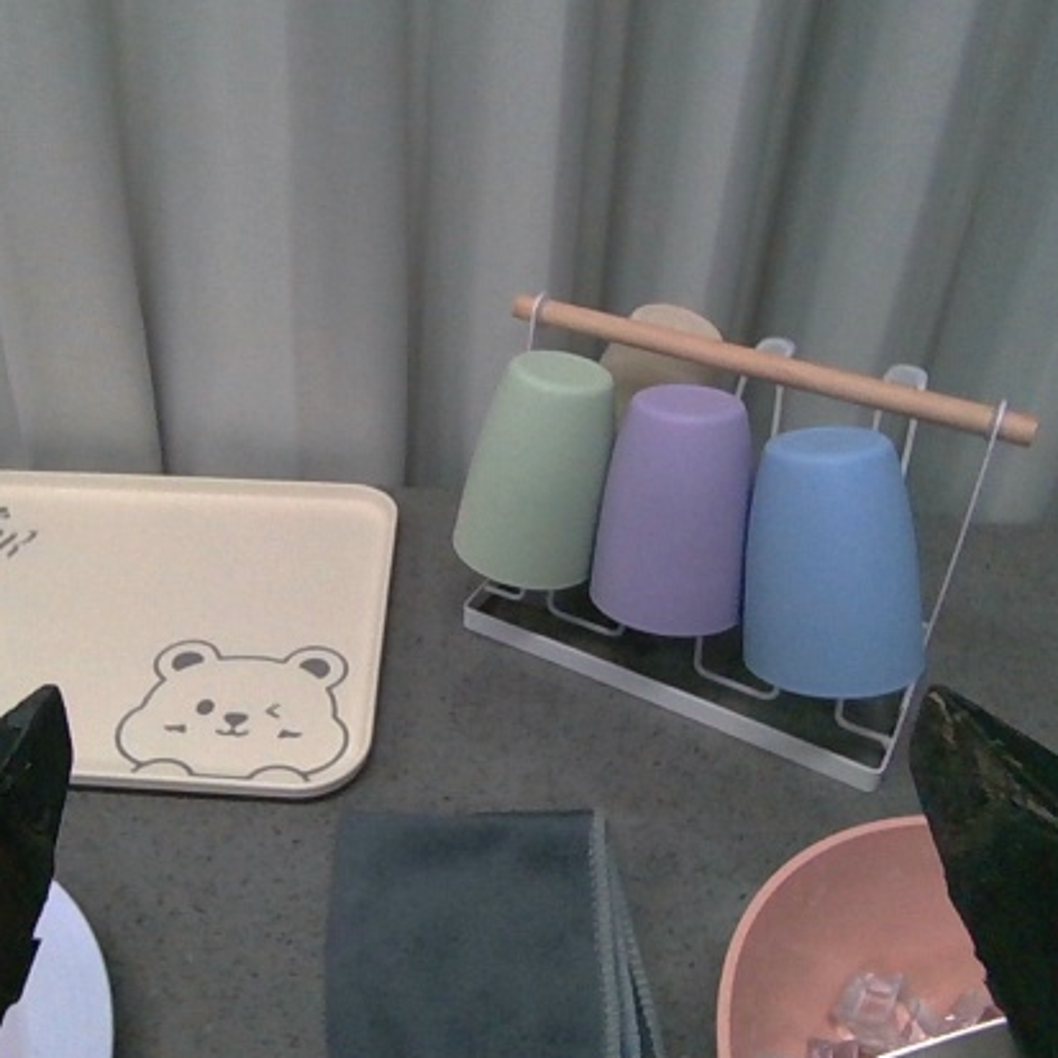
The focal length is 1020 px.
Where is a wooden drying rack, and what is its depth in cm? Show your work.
Location: (926, 406)
Edge pixels: (516, 302), (1035, 432)
Apparent size = sqrt((1035 - 516)^2 + (432 - 302)^2) = 535 px
Physical size ≈ 25.9 cm
Distance from the camera = focal length * physical size / apparent size = 1020 * 25.9 / 535 = 49.4 cm
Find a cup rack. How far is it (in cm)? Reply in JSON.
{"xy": [698, 677], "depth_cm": 53.7}
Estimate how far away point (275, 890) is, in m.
0.432
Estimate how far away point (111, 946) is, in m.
0.408
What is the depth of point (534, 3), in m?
0.571
